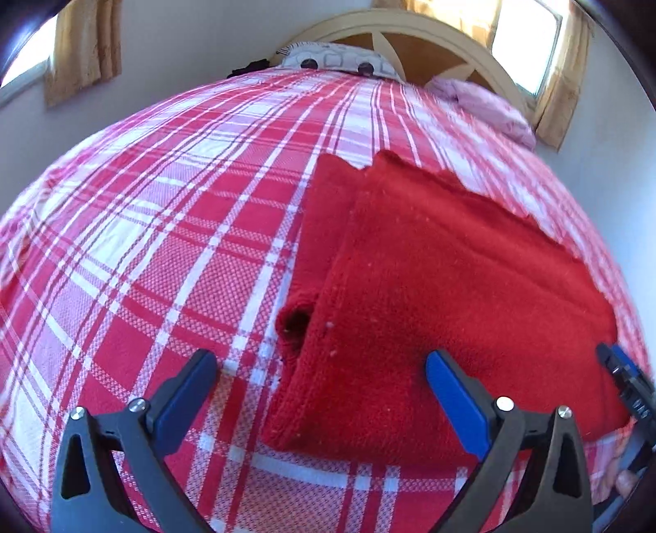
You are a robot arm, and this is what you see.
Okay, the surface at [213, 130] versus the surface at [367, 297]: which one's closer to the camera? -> the surface at [367, 297]
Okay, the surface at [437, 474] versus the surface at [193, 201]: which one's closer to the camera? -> the surface at [437, 474]
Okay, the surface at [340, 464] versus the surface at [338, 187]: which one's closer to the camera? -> the surface at [340, 464]
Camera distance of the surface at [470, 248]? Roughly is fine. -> approximately 165 millimeters
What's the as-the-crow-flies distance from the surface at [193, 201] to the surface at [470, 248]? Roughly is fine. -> approximately 215 millimeters
